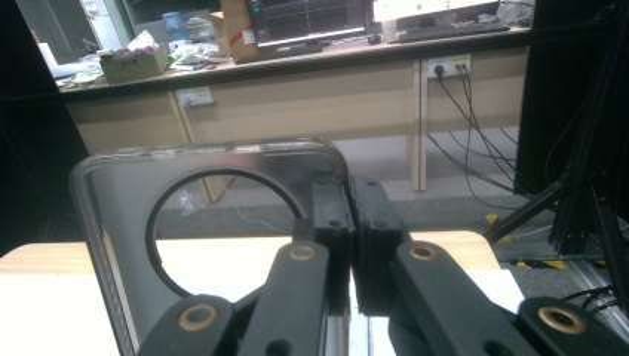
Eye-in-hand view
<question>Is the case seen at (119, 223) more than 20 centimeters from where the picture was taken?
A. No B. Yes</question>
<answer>A. No</answer>
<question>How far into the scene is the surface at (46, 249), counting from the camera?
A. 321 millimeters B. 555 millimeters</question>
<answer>B. 555 millimeters</answer>
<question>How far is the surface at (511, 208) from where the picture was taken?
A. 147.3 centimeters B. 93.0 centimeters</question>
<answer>A. 147.3 centimeters</answer>
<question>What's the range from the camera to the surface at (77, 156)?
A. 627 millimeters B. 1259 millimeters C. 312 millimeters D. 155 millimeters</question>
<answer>B. 1259 millimeters</answer>
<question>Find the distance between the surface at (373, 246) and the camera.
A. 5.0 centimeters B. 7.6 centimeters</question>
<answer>B. 7.6 centimeters</answer>
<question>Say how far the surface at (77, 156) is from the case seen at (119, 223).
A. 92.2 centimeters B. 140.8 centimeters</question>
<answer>B. 140.8 centimeters</answer>
